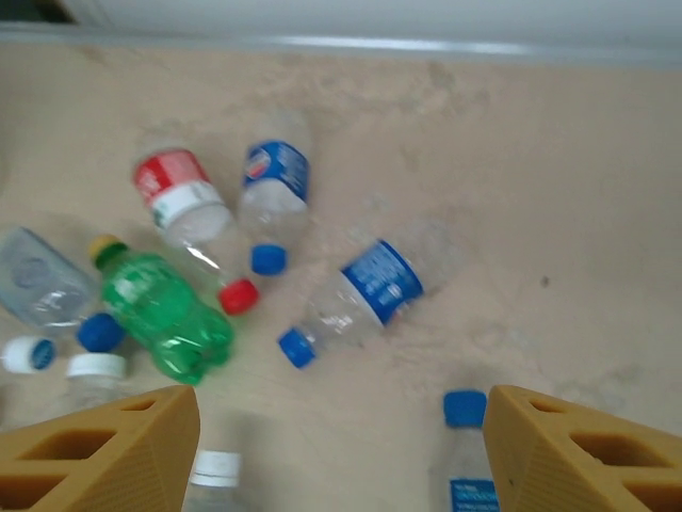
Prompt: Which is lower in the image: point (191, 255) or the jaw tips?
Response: In the image, the jaw tips appear lower than point (191, 255).

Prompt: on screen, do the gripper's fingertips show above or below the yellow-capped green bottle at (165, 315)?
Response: The gripper's fingertips appear below the yellow-capped green bottle at (165, 315) in the 2D image.

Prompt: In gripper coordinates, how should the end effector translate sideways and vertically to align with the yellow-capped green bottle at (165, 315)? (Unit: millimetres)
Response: The gripper should go 136 mm to the left and 114 mm down.

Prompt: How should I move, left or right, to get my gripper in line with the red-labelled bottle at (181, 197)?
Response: Left, I think.

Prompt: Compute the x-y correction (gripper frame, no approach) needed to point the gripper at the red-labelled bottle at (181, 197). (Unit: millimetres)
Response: The in-plane displacement from the gripper axis to the red-labelled bottle at (181, 197) amounts to 135 mm to the left and 44 mm down.

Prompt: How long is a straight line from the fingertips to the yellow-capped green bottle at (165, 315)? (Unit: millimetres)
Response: roughly 263 mm

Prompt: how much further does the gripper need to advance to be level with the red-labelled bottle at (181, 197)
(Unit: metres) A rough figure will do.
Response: About 0.26 m along the axis.

